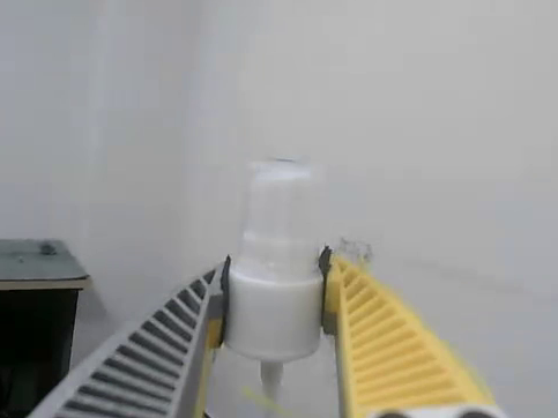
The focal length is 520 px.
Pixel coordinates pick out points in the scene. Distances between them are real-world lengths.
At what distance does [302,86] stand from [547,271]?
20.23 inches

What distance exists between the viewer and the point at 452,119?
665 millimetres

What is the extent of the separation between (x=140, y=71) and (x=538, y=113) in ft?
3.072

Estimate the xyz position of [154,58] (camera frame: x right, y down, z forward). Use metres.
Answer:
(-0.296, -0.358, 1.240)

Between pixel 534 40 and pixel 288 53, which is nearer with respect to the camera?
pixel 534 40

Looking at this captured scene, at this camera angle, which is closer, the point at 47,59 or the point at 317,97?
the point at 317,97

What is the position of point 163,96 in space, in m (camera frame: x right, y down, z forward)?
(-0.278, -0.271, 1.260)

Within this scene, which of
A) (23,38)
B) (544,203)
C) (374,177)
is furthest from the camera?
(23,38)

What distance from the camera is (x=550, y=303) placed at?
56.5cm

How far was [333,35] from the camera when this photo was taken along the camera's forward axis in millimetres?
847

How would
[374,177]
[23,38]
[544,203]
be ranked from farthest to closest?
1. [23,38]
2. [374,177]
3. [544,203]

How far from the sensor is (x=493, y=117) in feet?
2.026

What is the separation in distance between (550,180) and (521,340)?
181 millimetres

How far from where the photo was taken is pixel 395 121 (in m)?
0.741

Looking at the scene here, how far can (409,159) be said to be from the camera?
721mm

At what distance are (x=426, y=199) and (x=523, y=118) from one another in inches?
6.49

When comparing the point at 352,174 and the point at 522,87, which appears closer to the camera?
the point at 522,87

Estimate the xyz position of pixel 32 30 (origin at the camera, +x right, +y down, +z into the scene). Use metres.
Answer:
(-0.562, -0.408, 1.202)

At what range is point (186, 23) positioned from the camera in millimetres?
1237

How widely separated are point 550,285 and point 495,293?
6.8 cm

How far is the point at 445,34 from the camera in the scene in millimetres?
672

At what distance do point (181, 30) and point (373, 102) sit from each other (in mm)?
650

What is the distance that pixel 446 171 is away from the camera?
0.672 m
